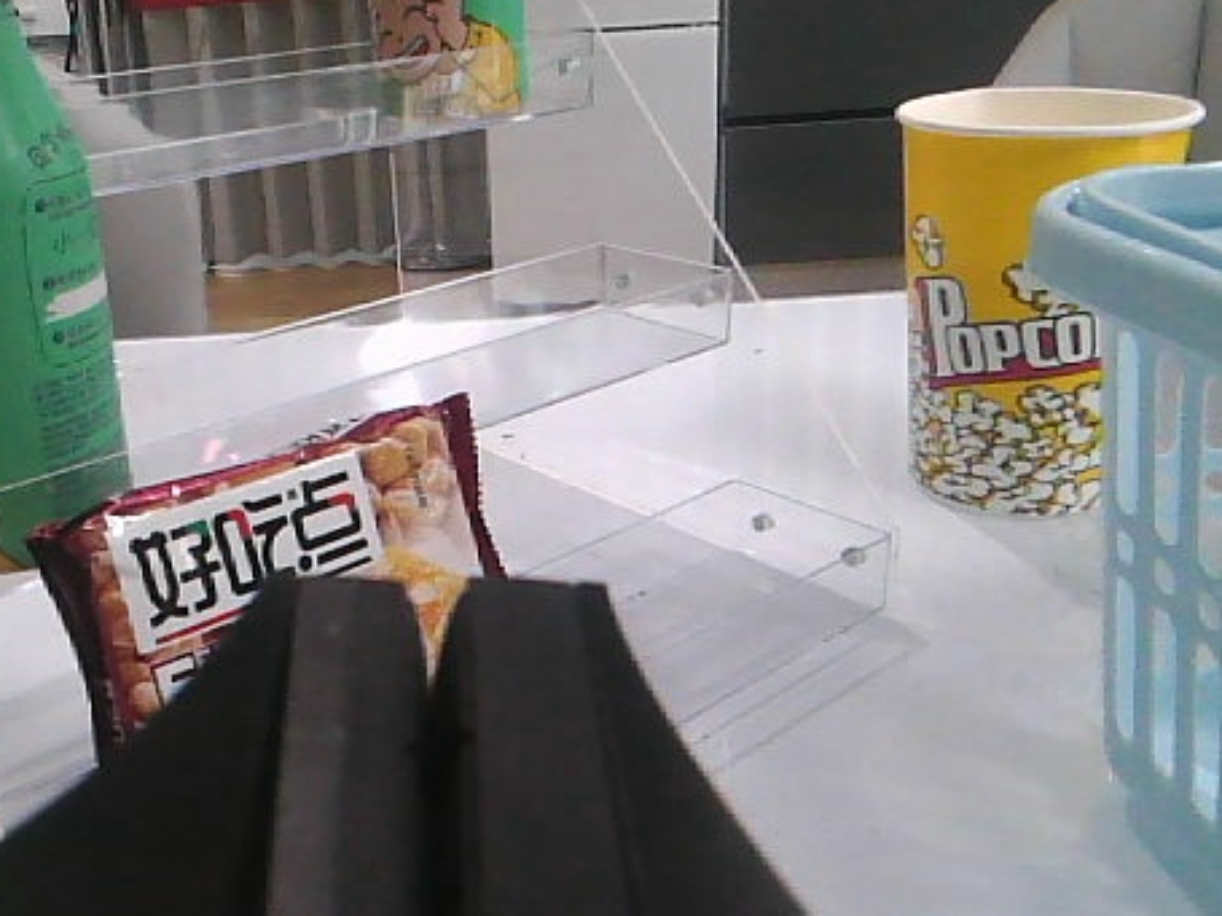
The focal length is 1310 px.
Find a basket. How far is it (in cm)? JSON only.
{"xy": [1177, 256], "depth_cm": 30.4}
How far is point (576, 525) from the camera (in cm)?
62.2
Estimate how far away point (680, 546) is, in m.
0.593
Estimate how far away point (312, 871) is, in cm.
7.7
